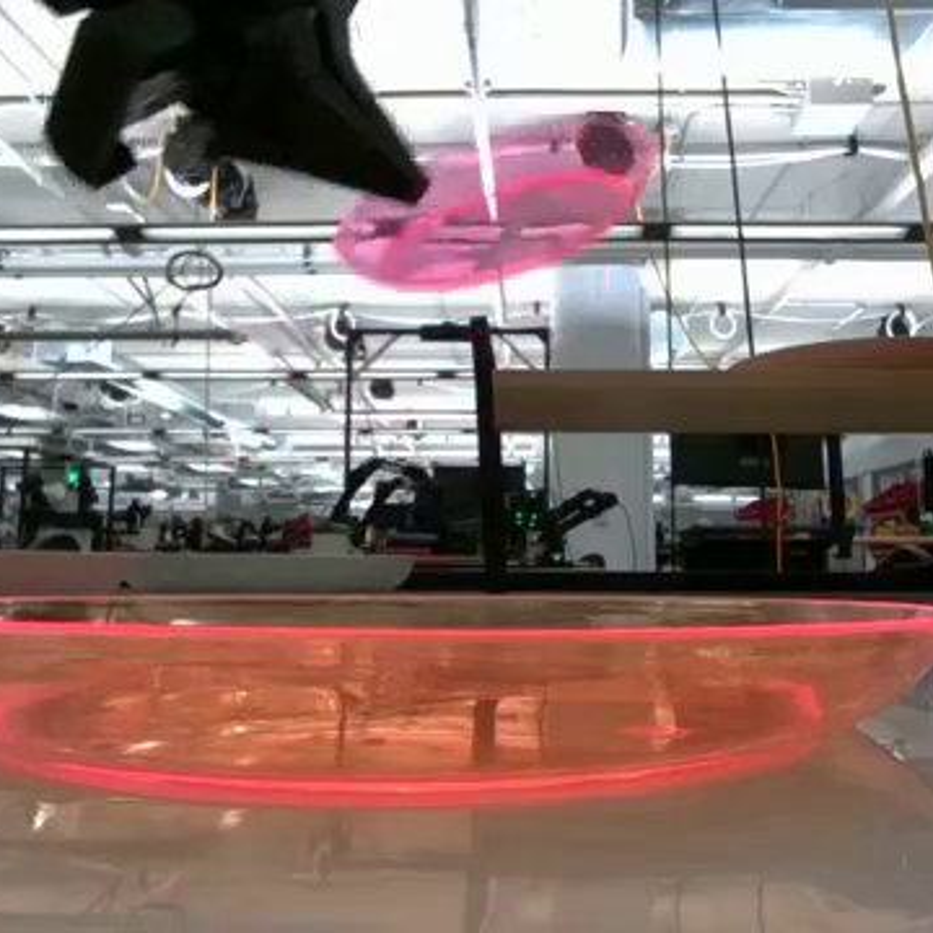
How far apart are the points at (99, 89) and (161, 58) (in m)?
0.02
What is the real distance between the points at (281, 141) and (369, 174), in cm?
3.4
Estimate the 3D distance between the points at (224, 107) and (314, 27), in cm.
5.0
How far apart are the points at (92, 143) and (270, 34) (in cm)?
7.0
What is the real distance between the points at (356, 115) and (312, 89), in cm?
2.0
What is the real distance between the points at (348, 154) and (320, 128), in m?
0.01
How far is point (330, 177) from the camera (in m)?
0.33
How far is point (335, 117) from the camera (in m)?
0.31
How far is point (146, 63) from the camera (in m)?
0.24
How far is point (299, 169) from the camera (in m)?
0.33
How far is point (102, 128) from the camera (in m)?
0.25
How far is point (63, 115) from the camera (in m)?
0.25
